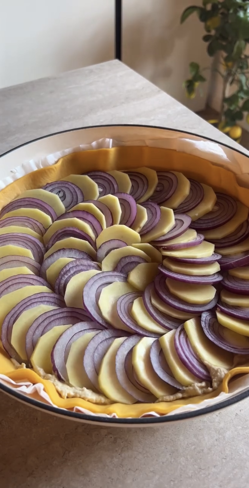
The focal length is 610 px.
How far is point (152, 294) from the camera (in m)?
0.617
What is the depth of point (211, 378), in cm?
54.8
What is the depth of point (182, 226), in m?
0.675
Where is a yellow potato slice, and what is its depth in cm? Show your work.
Location: (112, 377)
Edges: (114, 340), (116, 401)
Size in pixels = √((116 - 114)² + (401 - 340)²) = 61 px
Physical size ≈ 5.4 cm
Depth = focal length × physical size / size in pixels = 610 × 5.4 / 61 = 54.0 cm
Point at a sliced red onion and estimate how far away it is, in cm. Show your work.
Location: (51, 322)
Edges: (26, 339), (81, 308)
Size in pixels = √((81 - 26)² + (339 - 308)²) = 63 px
Physical size ≈ 6.0 cm
Depth = focal length × physical size / size in pixels = 610 × 6.0 / 63 = 58.1 cm
